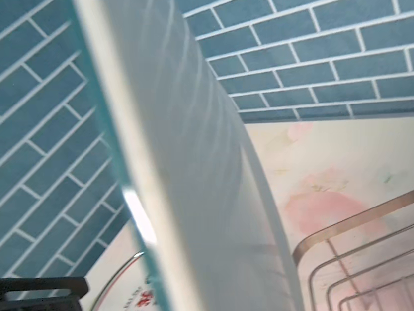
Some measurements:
Under 36 centimetres from the camera, the spot at (136, 307)? True or false? False.
Tell me the distance from the viewpoint to the spot at (365, 97). (Unit: cm) A rough figure will do. Don't use digits. Fifty-four centimetres.
distance camera the spot at (48, 117)
(Unit: cm) A rough figure will do. Don't use digits. Seventy-five centimetres.
From the camera, how far is the spot at (63, 220)? (Unit: cm) A rough figure will do. Don't use digits. Seventy-five centimetres.
The spot at (222, 58) is how far from the spot at (63, 220)? (Unit: cm) A rough figure will do. Don't use digits. Forty-three centimetres.
